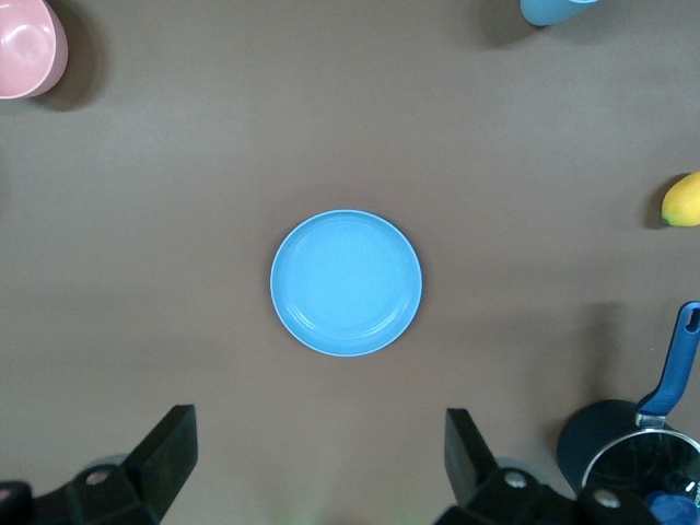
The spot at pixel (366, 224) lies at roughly 55.6 centimetres from the camera.
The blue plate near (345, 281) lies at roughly 57.3 centimetres from the camera.
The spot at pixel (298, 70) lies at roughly 52.7 centimetres from the camera.
